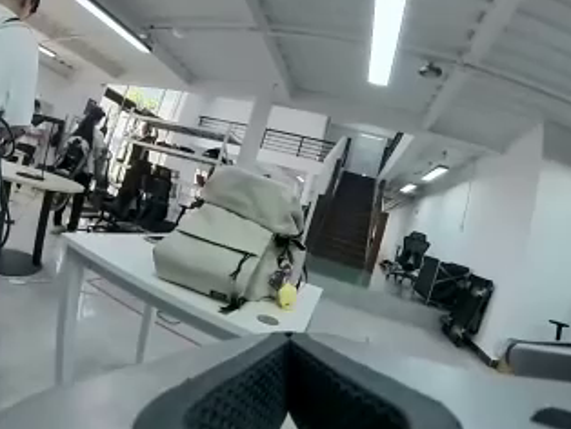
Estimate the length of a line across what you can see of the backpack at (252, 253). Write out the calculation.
Physical size ≈ 34.7 cm
Opposite edges: (195, 207), (287, 281)
Size in pixels = √((287 − 195)² + (281 − 207)²) = 118 px
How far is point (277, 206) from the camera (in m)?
0.746
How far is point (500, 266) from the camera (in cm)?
289.6
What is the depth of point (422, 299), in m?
3.786
